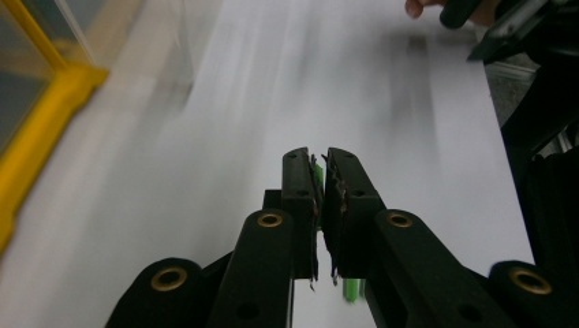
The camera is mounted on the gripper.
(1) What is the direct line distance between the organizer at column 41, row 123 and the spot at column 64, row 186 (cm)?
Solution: Approximately 4.2 centimeters
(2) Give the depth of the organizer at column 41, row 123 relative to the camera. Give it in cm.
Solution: Approximately 18.5 centimeters
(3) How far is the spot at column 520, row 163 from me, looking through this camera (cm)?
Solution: Approximately 31.2 centimeters
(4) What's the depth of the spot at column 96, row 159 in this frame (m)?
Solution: Approximately 0.203 meters
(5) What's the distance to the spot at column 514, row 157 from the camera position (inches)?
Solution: Approximately 12.6 inches
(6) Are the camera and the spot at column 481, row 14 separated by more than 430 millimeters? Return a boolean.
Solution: False
